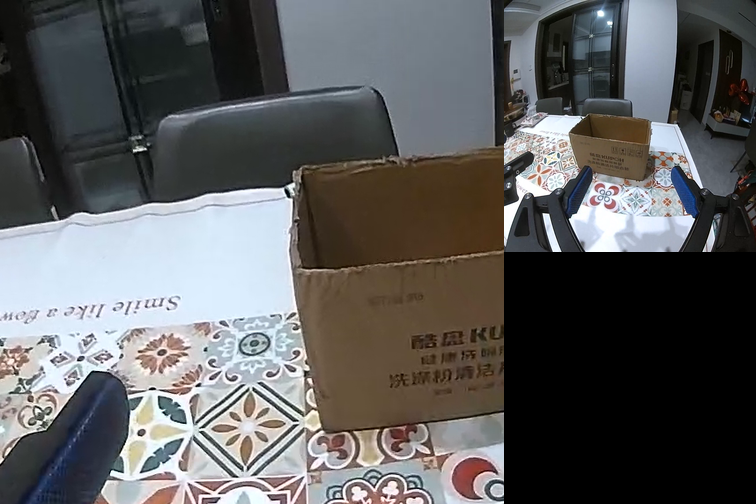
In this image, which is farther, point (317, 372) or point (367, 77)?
point (367, 77)

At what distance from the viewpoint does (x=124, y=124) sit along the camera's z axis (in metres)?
1.679

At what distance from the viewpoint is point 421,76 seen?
1414 millimetres

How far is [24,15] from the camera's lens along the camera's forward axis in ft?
4.881

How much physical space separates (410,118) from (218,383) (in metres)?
1.232

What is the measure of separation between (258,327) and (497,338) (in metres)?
0.249

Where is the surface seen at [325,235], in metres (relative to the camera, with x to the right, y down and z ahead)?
(0.062, -0.014, 0.457)

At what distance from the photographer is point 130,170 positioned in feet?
5.804

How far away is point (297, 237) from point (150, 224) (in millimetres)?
453

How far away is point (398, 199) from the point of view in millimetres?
431

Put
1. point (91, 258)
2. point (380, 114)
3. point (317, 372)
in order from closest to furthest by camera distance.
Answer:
point (317, 372), point (91, 258), point (380, 114)

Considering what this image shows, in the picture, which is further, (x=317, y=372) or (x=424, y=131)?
(x=424, y=131)

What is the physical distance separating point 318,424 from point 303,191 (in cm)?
18.1

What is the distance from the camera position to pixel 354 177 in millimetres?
426

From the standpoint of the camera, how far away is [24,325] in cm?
60.0

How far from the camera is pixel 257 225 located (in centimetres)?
69.2

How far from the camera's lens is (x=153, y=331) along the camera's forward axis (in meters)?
0.545

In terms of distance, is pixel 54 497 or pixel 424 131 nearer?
pixel 54 497

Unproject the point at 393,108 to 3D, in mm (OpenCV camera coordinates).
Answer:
(398, -409, 1470)

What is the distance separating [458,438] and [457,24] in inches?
51.23

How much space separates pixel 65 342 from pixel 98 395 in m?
0.488

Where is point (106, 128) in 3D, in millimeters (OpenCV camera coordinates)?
(-481, -394, 1689)

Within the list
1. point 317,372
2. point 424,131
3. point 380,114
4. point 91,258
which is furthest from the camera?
point 424,131
